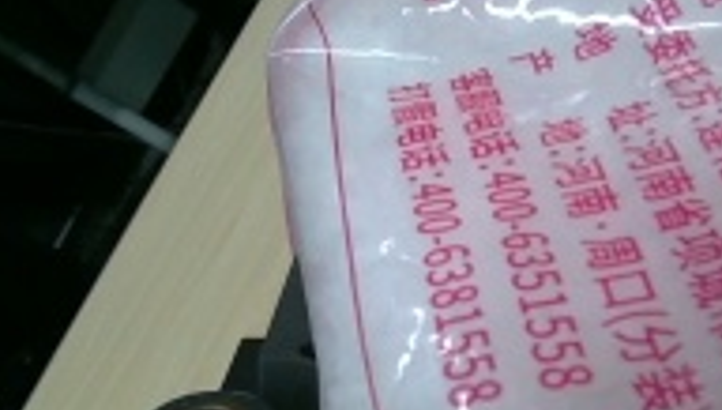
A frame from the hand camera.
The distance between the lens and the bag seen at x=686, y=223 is 7.8 centimetres.
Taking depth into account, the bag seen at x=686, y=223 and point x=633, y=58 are 2.1 centimetres apart.
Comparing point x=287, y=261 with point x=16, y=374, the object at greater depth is point x=16, y=374.
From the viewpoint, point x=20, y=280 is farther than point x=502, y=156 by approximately 157.5 centimetres.
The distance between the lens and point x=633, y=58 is 8.9 centimetres.
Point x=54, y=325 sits 180.6 centimetres from the camera.
